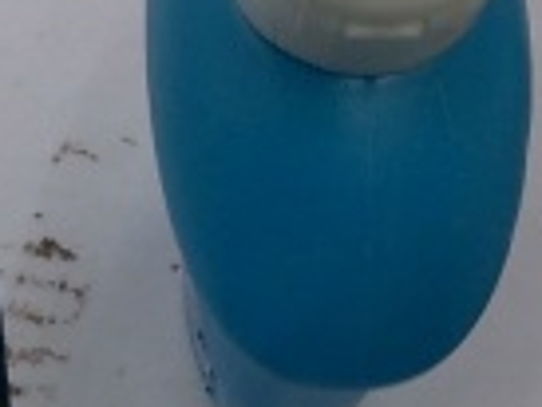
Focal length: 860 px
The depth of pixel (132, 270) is twenty-seven centimetres.
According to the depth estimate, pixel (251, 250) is eleven centimetres from the camera.
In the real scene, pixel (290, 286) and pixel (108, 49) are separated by twenty centimetres, point to point.
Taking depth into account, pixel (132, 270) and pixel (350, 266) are seventeen centimetres apart.
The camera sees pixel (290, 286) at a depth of eleven centimetres.
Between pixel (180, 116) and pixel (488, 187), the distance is four centimetres.
